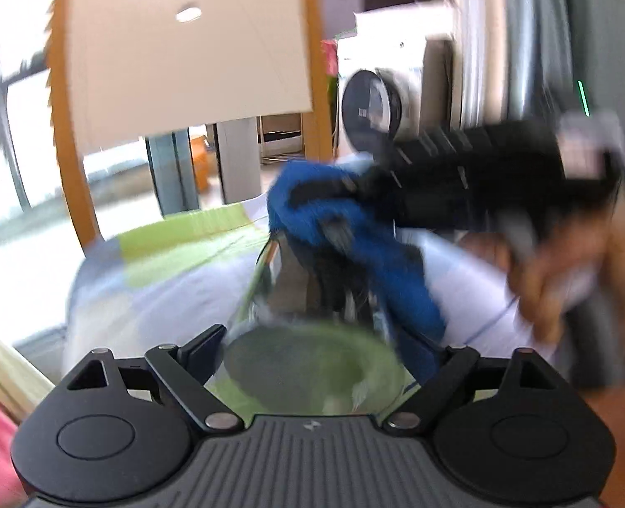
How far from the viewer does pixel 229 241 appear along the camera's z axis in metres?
0.35

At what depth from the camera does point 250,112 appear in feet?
1.26

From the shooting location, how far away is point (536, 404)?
0.05 meters

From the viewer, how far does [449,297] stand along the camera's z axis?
25.6 centimetres

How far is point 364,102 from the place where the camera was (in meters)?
1.42

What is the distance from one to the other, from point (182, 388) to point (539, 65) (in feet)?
4.85

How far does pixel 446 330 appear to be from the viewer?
0.22 metres

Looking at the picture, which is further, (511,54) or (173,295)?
(511,54)

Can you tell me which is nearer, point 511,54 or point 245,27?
point 245,27

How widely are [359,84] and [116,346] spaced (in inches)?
62.38

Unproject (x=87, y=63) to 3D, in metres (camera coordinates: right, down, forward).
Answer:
(-0.270, -0.230, 0.242)

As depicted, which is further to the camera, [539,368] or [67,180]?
[67,180]

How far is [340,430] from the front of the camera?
0.189 ft

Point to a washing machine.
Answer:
(376, 103)

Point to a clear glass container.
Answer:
[308, 319]

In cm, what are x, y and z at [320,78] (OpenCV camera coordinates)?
(1.2, -25.6, 40.1)

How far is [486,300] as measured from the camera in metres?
0.25

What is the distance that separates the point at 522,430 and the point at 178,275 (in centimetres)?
30.6

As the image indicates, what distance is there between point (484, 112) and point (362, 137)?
644mm
